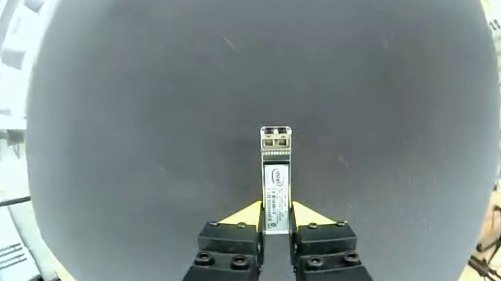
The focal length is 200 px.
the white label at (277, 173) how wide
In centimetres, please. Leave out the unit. 1.2
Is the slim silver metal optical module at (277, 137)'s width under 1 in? yes
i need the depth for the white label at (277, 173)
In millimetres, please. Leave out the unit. 94
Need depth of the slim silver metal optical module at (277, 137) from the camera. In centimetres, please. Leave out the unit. 9.3
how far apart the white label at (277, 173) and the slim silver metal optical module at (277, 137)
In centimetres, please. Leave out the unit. 1.7
